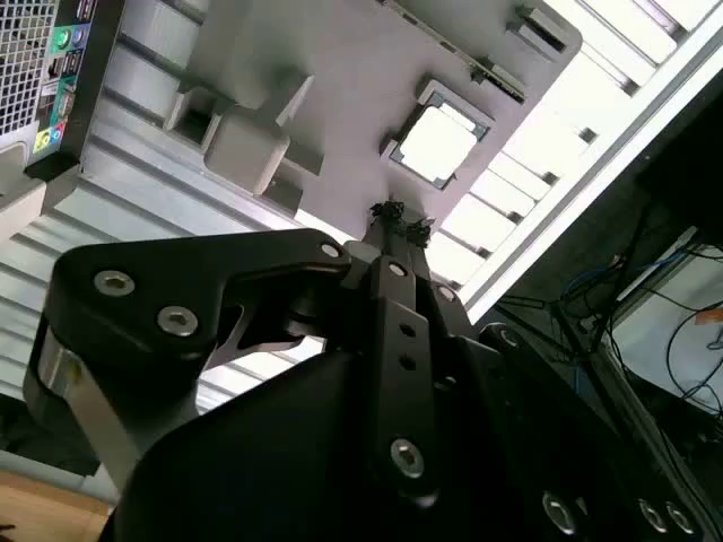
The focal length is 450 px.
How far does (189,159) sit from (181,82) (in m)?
0.06

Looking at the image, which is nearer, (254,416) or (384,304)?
(254,416)

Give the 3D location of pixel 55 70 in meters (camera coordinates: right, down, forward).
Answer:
(-0.183, -0.120, 0.268)

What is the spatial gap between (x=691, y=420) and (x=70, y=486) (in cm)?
196.8

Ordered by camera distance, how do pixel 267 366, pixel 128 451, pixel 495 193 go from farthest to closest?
pixel 267 366 > pixel 495 193 > pixel 128 451

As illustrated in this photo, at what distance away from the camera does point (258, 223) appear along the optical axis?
1.223 feet

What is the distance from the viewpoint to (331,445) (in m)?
0.07

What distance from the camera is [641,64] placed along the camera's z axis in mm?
303

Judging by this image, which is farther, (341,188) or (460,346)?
(341,188)

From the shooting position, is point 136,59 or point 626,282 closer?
point 136,59

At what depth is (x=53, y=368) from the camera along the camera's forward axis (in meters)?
0.08

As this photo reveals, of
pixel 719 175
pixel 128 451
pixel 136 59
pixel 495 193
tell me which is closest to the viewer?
pixel 128 451

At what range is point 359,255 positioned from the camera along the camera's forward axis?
136mm

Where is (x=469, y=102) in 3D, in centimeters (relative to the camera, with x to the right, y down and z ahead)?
(7.5, -11.4, 30.5)

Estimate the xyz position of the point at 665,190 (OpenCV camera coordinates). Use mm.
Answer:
(805, -207, 1165)

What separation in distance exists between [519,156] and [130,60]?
287 millimetres

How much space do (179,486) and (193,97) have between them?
0.30m

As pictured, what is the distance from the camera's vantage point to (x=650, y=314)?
1.28 m

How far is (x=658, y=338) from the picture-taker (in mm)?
1332

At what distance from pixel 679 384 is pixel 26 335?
172.5 centimetres

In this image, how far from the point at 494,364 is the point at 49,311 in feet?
0.28

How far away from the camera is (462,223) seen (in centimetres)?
37.0

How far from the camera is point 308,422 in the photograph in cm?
7.0
